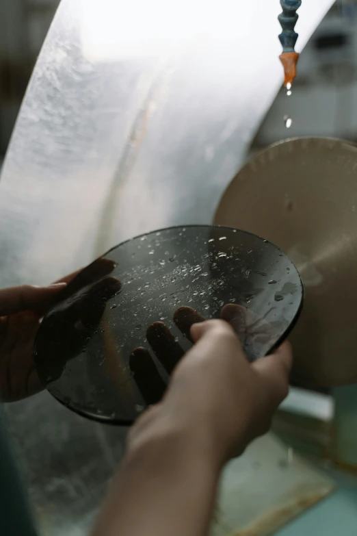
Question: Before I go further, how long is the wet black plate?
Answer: 19.3 centimeters

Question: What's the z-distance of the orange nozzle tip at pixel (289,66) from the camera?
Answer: 57.2 centimeters

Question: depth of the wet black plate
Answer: 50.9 centimeters

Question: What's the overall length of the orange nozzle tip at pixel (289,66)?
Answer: 2.5 centimeters

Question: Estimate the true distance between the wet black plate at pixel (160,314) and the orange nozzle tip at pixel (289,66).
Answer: 22.8 centimeters

